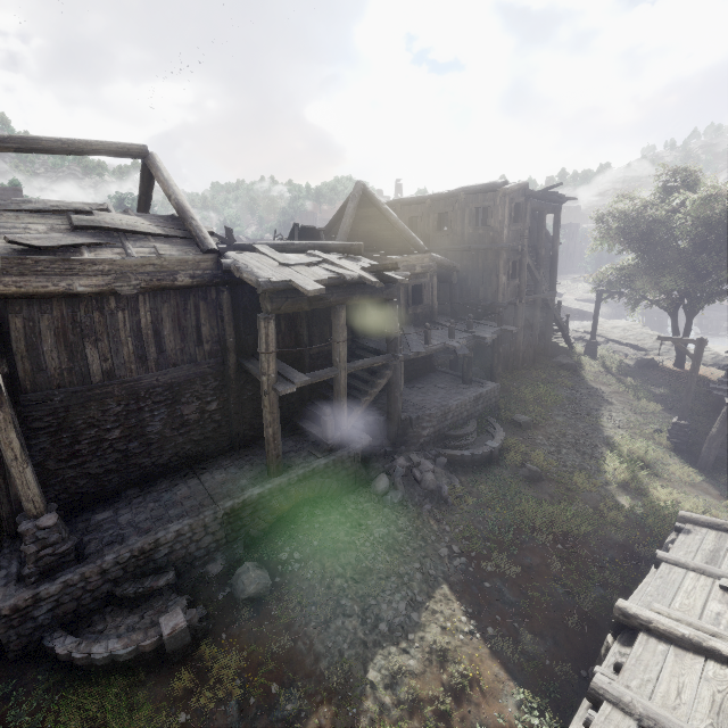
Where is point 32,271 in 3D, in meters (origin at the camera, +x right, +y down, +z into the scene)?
(-6.90, -1.93, 7.57)

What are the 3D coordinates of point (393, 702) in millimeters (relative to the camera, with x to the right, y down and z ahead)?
(543, 6333, 6812)

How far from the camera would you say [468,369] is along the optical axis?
1590cm

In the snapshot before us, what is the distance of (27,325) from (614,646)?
13097mm

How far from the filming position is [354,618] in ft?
26.5

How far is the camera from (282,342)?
1183 cm

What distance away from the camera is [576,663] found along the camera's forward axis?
7805mm

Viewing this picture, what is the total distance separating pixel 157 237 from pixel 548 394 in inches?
685

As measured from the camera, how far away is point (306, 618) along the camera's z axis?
796 centimetres

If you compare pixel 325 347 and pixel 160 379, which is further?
pixel 325 347

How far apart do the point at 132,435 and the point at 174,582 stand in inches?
149

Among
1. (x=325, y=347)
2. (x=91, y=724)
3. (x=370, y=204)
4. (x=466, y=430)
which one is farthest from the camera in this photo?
(x=370, y=204)

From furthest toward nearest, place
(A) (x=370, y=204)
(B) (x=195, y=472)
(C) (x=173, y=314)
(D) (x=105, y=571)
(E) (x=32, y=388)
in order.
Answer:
(A) (x=370, y=204) → (B) (x=195, y=472) → (C) (x=173, y=314) → (E) (x=32, y=388) → (D) (x=105, y=571)

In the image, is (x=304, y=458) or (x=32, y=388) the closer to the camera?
(x=32, y=388)

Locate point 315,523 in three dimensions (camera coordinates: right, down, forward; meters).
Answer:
(-1.34, 4.45, 10.12)

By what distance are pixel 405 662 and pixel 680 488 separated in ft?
40.0

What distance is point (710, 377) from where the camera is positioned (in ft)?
79.2

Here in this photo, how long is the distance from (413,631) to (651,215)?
29.9 meters

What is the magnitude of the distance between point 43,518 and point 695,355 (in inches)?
827

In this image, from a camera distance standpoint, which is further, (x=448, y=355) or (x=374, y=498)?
(x=448, y=355)

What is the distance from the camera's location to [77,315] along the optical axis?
27.0 ft

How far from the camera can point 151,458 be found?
993 cm

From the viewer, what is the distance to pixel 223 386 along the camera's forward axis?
35.6ft
